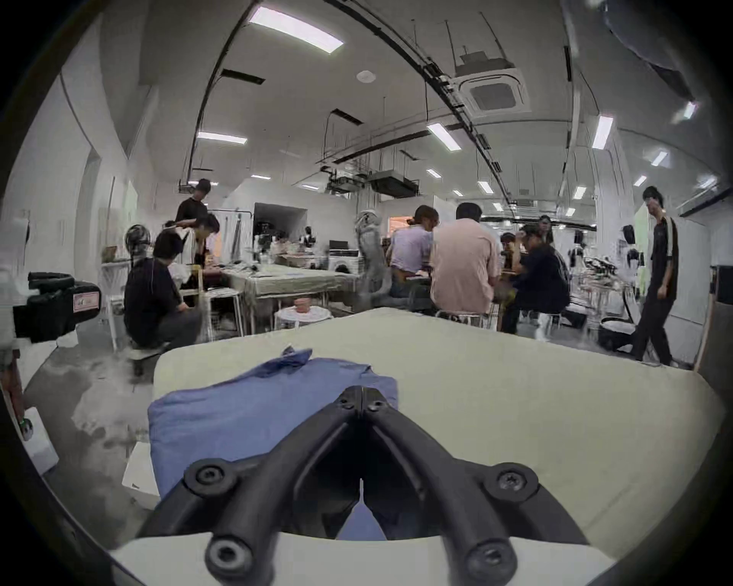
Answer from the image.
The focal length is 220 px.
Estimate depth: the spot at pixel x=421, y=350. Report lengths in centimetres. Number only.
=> 72.3
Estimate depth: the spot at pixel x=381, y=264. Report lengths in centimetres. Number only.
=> 173.1
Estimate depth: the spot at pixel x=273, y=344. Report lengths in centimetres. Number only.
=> 69.4
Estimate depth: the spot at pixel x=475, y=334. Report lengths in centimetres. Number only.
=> 88.9
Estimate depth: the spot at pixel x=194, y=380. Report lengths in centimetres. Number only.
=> 40.5
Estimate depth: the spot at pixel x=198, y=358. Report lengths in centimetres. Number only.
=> 51.8
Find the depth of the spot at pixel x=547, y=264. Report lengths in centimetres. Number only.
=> 136.8
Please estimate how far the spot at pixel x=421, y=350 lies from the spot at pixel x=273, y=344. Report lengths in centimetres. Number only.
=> 51.2
